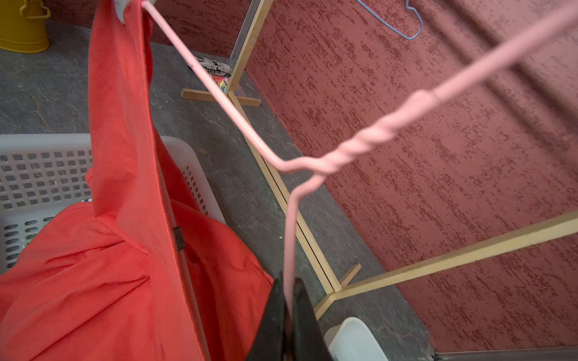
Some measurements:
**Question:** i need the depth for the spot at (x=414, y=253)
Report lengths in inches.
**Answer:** 23 inches

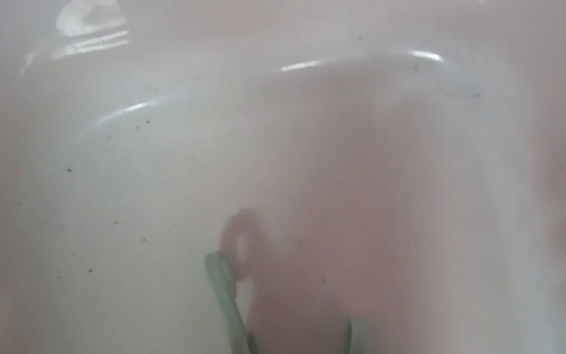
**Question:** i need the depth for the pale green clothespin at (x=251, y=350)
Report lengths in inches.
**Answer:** 4 inches

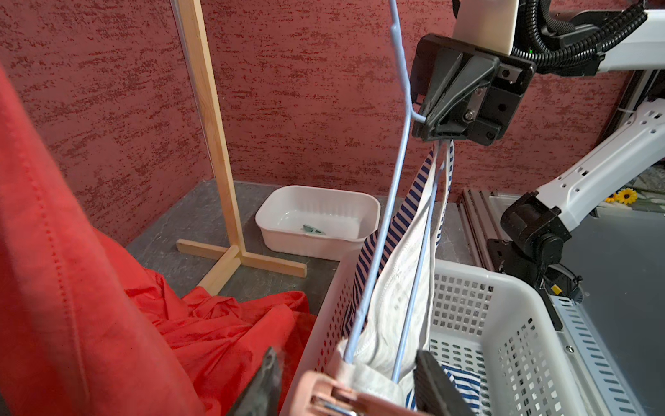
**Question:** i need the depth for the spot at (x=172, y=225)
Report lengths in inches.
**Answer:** 26 inches

